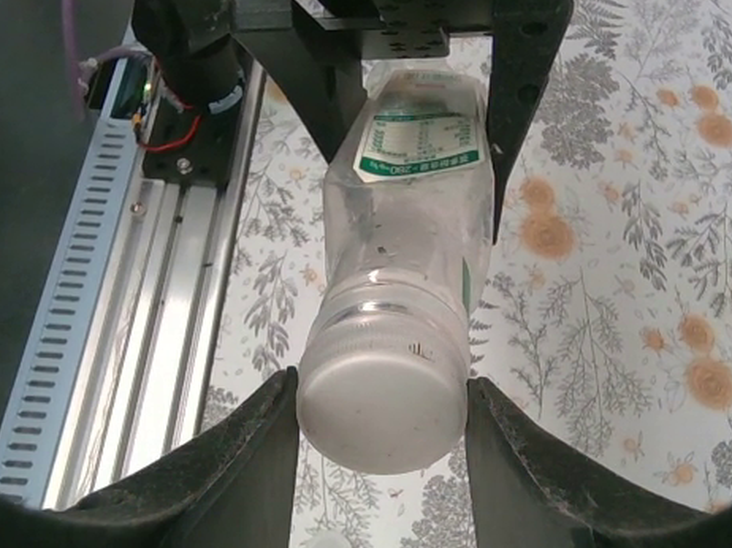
- Estimate how far from the lens the spot at pixel <514, 287> is. Give it in cm. Reply in plain English.
- 50 centimetres, roughly.
- Q: distance between the spot at pixel <439, 34> and the spot at pixel <10, 235> (cm)? Reply in plain English.
- Around 40 centimetres.
- the depth at the spot at pixel <590, 480> (cm)? Reply in plain English.
- Maybe 8 centimetres.
